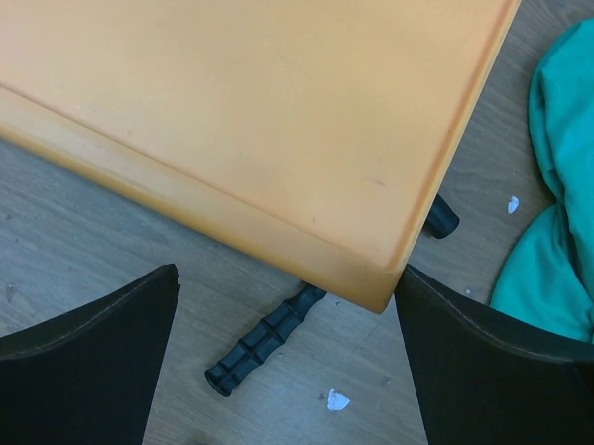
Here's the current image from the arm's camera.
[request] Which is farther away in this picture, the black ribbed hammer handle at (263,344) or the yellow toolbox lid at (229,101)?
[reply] black ribbed hammer handle
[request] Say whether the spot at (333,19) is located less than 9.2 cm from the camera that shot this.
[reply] no
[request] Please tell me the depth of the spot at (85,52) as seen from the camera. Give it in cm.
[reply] 13.0
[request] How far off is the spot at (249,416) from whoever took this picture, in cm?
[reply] 27.1
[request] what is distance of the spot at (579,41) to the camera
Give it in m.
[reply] 0.267
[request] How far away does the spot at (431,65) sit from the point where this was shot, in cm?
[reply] 14.0
